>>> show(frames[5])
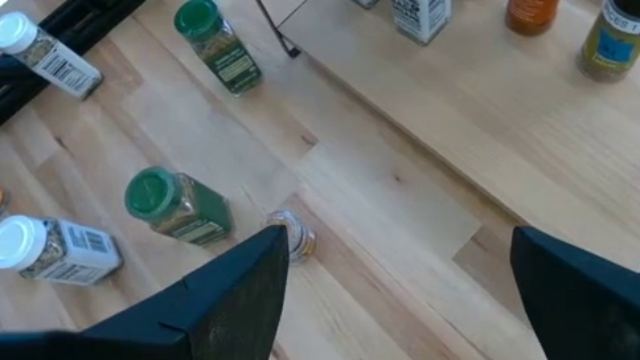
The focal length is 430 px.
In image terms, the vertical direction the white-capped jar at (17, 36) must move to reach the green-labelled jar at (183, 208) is down.
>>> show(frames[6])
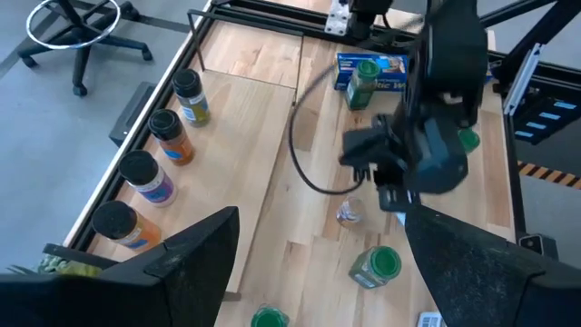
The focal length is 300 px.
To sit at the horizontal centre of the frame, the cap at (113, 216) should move right.
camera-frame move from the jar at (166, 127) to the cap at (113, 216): 36 mm to the left, 116 mm down and 67 mm back
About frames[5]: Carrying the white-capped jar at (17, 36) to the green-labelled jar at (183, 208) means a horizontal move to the right in the frame.
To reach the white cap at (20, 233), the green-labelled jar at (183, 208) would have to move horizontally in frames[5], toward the left.
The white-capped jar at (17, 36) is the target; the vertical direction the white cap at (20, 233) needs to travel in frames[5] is up.
